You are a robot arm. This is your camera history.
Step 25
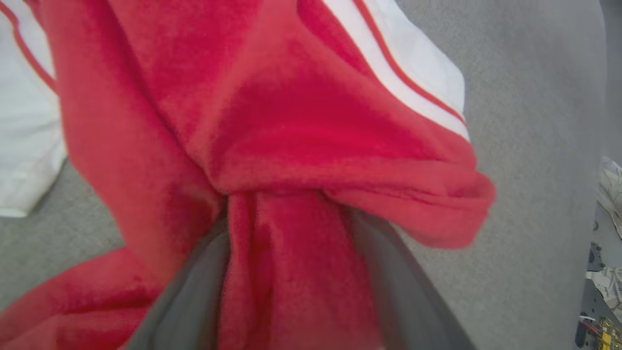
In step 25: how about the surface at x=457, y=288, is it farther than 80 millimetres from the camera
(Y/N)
Y
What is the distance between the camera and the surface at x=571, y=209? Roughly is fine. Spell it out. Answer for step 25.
one hundred forty-three millimetres
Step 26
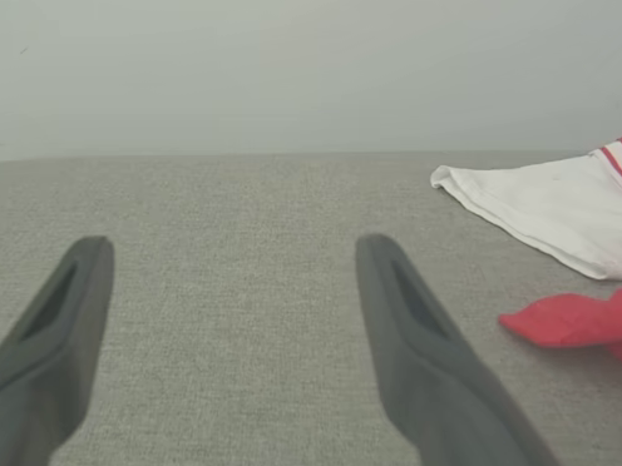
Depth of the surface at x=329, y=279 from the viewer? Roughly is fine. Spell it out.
three hundred twenty-four millimetres
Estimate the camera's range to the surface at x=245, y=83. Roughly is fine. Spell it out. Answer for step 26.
six hundred forty-four millimetres
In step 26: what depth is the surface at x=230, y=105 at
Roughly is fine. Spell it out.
six hundred fifty-nine millimetres
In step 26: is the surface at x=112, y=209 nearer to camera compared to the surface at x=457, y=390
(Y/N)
N
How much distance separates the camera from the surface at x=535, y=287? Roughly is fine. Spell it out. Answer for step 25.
one hundred twenty-three millimetres
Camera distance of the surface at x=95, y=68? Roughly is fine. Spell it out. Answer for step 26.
six hundred thirty-seven millimetres
